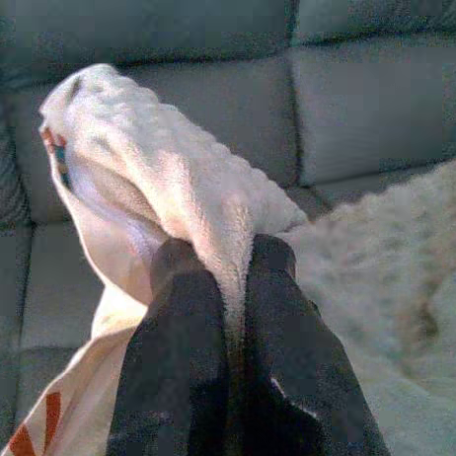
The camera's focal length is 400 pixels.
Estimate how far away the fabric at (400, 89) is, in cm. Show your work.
True size ≈ 27.6 cm
Endpoints: (397, 37), (406, 168)
Apparent size = sqrt((406 - 397)^2 + (168 - 37)^2) = 131 px
Depth = focal length * true size / apparent size = 400 * 27.6 / 131 = 84.3 cm
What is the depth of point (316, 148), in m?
0.836
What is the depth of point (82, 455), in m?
0.071
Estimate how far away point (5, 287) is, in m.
0.609
